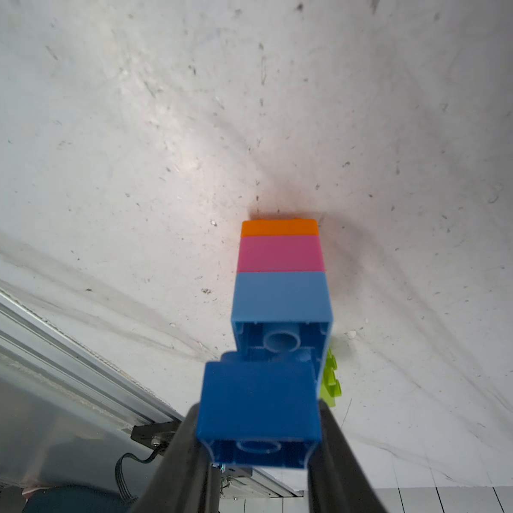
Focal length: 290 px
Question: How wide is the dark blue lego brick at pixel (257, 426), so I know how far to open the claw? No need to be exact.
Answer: roughly 0.03 m

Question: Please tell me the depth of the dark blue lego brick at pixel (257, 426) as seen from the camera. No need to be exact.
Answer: roughly 0.07 m

